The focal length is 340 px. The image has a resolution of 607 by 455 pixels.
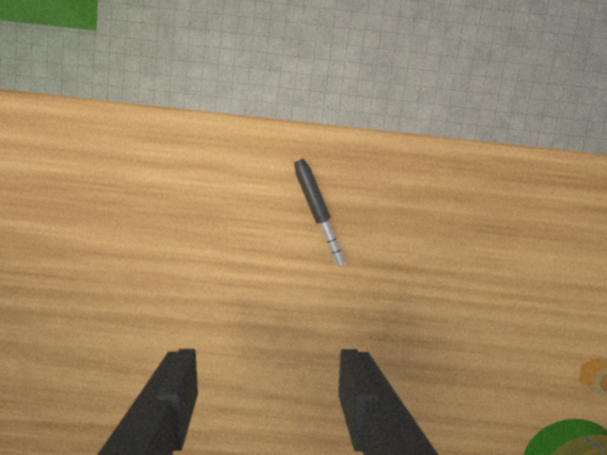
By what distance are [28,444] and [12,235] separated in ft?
0.476

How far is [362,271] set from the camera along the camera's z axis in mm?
219

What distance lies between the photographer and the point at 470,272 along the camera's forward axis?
0.741 ft

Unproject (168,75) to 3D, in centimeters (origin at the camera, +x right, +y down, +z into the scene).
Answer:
(-42.6, -48.0, 101.4)

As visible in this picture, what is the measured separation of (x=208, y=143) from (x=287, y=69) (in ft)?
3.141

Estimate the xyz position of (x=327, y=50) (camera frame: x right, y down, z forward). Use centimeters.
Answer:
(7.1, -54.9, 105.4)

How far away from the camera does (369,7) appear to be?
1.051 m

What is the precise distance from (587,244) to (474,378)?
110 millimetres

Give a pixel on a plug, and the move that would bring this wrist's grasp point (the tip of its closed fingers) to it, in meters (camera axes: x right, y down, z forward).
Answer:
[318, 208], offset (0.021, -0.064, 0.081)

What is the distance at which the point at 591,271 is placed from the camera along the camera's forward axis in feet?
0.764

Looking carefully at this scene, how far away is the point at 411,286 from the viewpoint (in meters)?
0.223

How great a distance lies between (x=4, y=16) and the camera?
0.914 metres

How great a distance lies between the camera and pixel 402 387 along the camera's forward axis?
231 mm

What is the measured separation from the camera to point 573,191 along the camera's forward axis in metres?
0.225

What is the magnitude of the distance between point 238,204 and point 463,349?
0.174 meters
